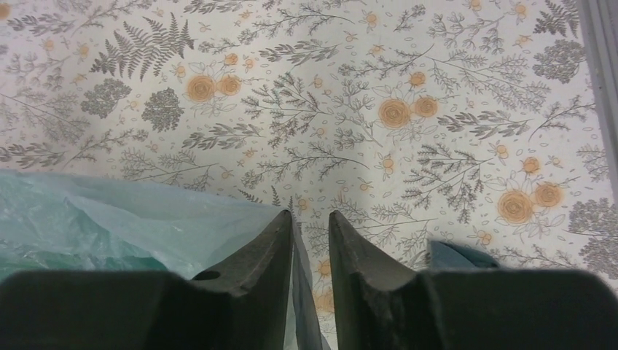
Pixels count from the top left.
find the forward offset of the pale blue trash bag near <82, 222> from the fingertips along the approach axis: Roughly 5 centimeters.
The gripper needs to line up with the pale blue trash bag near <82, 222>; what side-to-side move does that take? Left: 18 centimeters.
